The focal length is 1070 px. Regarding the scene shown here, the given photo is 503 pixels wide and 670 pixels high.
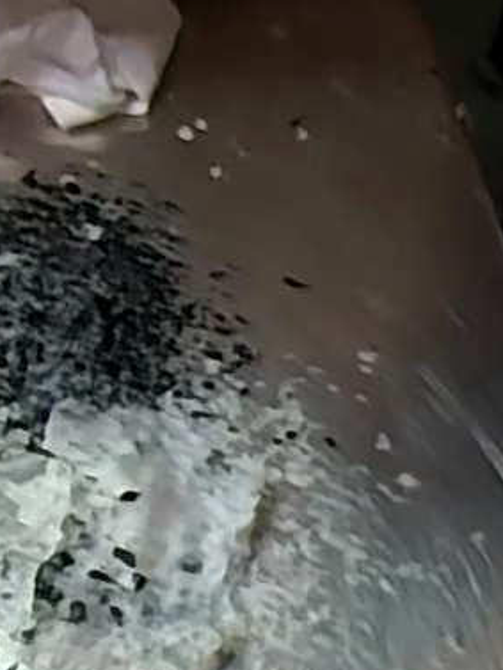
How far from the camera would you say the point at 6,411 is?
0.240 meters

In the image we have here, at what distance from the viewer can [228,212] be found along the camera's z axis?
0.908ft

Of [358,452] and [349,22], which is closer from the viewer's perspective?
[358,452]

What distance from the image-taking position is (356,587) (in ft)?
0.738

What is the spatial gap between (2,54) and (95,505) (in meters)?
0.120

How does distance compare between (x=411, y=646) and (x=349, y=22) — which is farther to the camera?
(x=349, y=22)

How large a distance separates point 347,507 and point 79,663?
6.8 centimetres

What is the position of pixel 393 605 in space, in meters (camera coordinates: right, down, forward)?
(0.030, 0.057, 0.223)

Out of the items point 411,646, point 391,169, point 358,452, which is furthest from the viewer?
point 391,169

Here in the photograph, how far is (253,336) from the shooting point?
25.6 centimetres

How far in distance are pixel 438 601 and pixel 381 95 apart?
0.143m

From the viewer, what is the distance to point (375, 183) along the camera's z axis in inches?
11.27

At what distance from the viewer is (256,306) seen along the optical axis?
261 mm

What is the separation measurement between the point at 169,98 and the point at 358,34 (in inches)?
2.29

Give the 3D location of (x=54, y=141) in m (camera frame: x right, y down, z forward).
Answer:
(-0.052, -0.050, 0.286)

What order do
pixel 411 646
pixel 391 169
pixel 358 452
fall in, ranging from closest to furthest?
pixel 411 646, pixel 358 452, pixel 391 169

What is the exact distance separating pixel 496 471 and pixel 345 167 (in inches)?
3.69

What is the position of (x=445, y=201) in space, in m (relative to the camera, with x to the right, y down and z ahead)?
(0.050, -0.034, 0.283)

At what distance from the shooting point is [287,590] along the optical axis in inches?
8.77

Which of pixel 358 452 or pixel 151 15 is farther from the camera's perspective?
pixel 151 15

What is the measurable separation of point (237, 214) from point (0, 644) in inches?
4.86

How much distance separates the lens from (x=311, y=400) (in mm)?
248

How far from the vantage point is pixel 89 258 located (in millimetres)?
260
